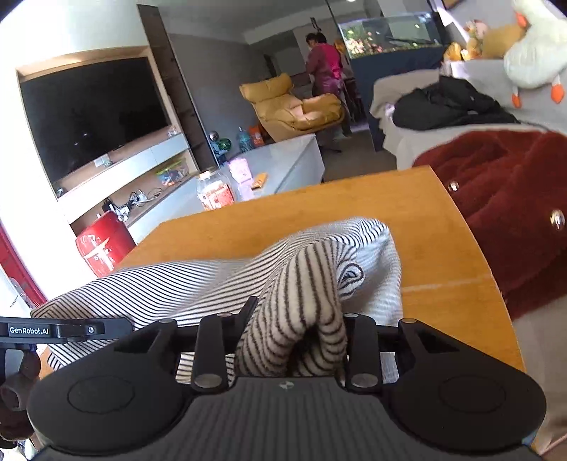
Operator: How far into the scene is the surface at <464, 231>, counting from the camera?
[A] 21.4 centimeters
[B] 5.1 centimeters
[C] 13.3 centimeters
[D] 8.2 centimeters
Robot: A
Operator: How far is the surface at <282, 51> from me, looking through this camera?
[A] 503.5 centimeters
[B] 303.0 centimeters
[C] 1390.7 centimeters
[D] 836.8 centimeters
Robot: A
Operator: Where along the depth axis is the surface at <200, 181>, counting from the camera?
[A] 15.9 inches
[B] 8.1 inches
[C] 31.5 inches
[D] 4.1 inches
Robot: C
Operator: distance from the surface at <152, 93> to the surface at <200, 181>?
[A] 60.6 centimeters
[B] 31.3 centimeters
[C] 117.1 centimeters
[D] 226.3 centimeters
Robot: D
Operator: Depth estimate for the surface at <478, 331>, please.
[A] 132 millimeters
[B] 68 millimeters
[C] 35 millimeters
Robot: A
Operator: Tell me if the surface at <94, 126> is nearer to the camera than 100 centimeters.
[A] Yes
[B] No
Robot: B
